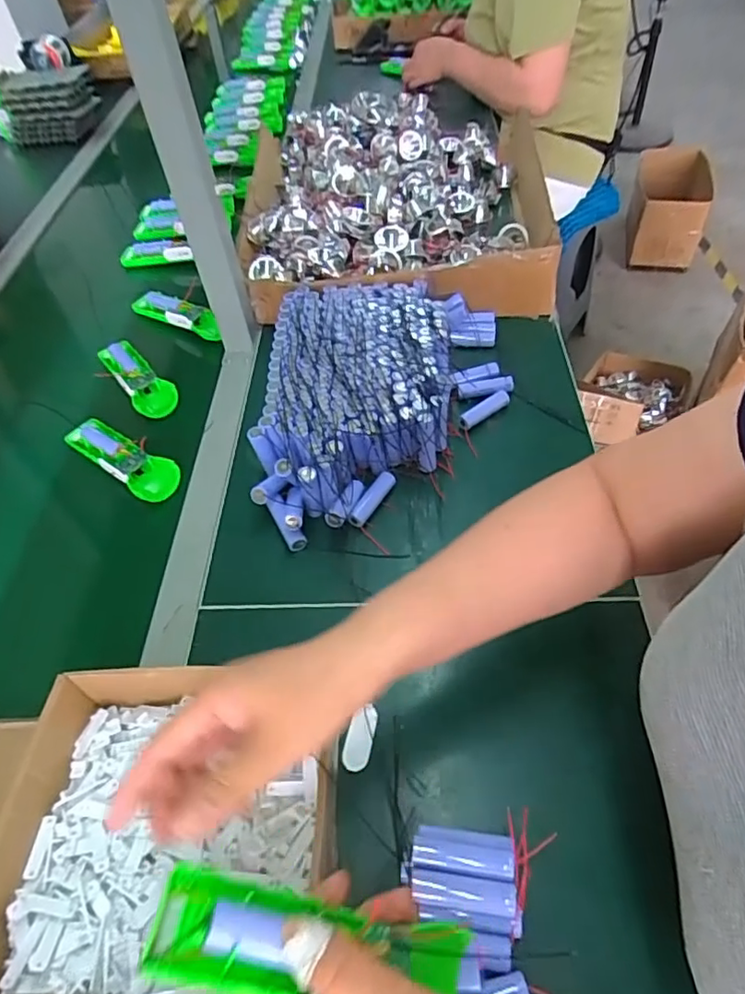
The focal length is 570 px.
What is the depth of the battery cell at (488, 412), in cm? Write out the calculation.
Endpoints: (461, 425), (509, 394)
Real size: about 6.5 cm
Size in pixels = sqrt((509 - 461)^2 + (425 - 394)^2) = 57 px
Depth = focal length * real size / size in pixels = 570 * 6.5 / 57 = 65.0 cm
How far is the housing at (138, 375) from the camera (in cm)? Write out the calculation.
Endpoints: (114, 342), (168, 416)
Real size: about 11.6 cm
Size in pixels = sqrt((168 - 114)^2 + (416 - 342)^2) = 92 px
Depth = focal length * real size / size in pixels = 570 * 11.6 / 92 = 71.9 cm
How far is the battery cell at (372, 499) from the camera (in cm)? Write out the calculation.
Endpoints: (392, 473), (353, 525)
Real size: about 6.5 cm
Size in pixels = sqrt((392 - 353)^2 + (525 - 473)^2) = 65 px
Depth = focal length * real size / size in pixels = 570 * 6.5 / 65 = 57.0 cm
